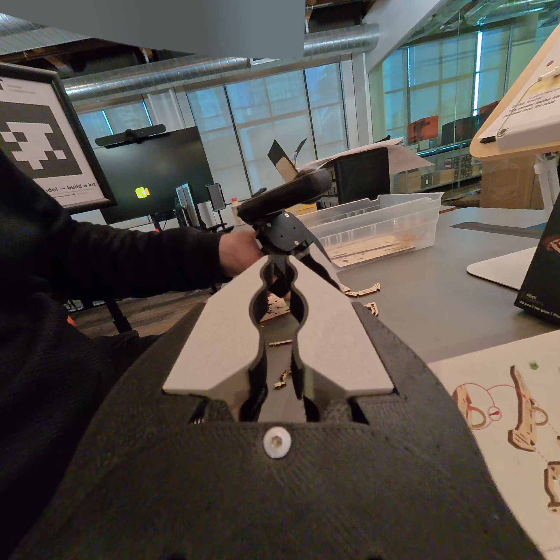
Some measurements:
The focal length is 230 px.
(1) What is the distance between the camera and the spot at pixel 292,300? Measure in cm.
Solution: 11 cm.
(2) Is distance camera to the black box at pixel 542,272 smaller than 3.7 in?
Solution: No.
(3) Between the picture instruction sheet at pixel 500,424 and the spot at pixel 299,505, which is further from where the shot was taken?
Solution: The picture instruction sheet at pixel 500,424.
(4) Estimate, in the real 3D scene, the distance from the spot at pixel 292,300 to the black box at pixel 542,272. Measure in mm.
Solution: 275 mm.
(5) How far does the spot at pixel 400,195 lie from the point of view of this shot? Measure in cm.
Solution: 55 cm.
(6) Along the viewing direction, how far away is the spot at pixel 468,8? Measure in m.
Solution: 3.51 m.
